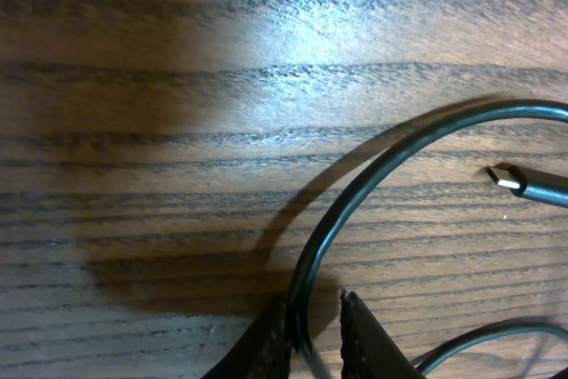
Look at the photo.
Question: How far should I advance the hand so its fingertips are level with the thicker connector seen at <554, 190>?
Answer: 2.7 centimetres

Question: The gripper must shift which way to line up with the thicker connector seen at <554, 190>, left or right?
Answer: right

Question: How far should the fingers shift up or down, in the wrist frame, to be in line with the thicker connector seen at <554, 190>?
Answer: up 2.4 centimetres

